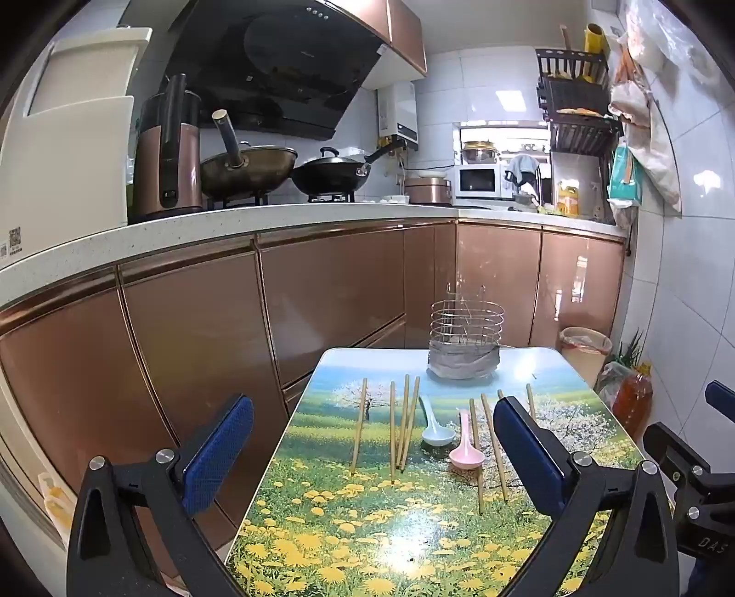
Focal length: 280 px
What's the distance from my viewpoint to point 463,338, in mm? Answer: 531mm.
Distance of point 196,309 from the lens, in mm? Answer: 405mm.
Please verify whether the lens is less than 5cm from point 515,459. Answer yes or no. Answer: No.
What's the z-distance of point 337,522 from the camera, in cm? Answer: 26.7cm.
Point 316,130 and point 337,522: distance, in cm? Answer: 143.0cm.
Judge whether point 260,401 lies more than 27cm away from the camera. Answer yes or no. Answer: Yes.
